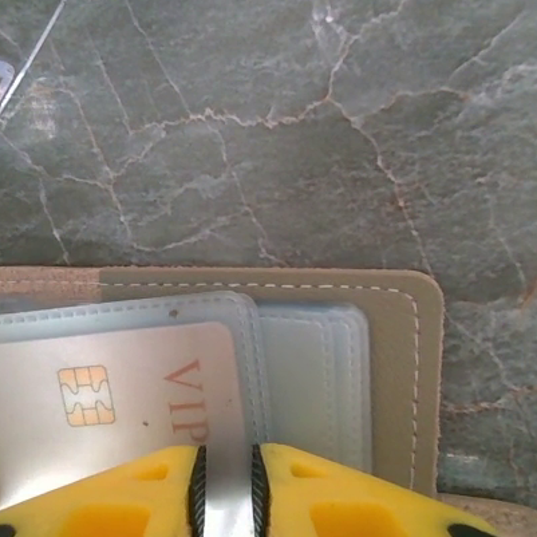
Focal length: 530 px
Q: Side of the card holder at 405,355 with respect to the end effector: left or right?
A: right
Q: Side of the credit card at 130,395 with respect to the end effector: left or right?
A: left
